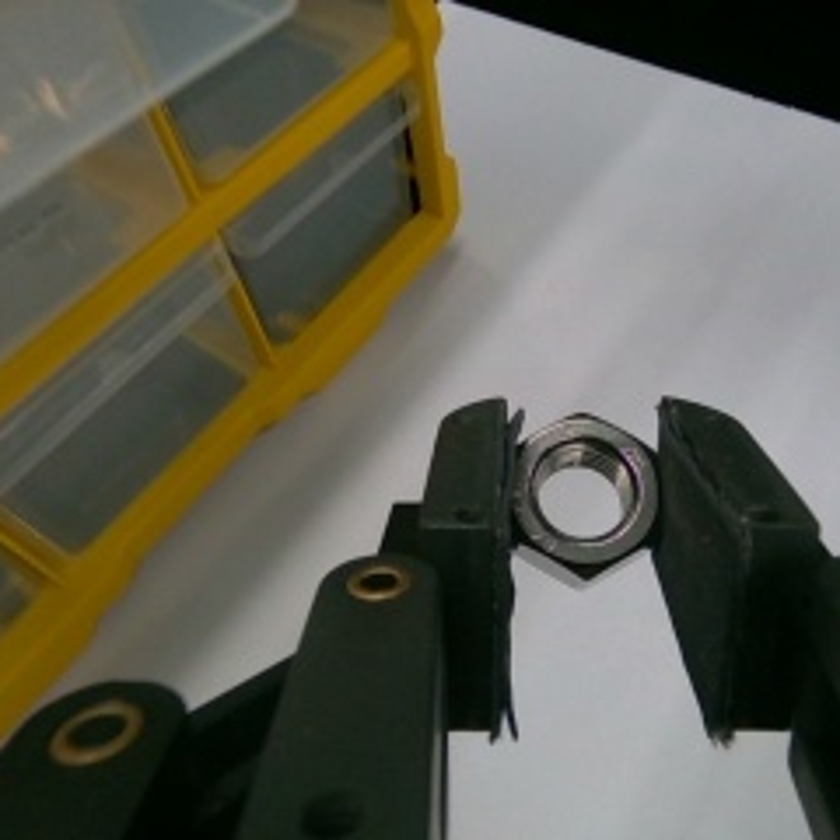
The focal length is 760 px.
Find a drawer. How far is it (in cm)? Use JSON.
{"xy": [54, 474], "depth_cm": 26.3}
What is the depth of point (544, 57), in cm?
51.1
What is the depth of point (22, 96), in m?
0.20
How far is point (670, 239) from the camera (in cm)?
41.2
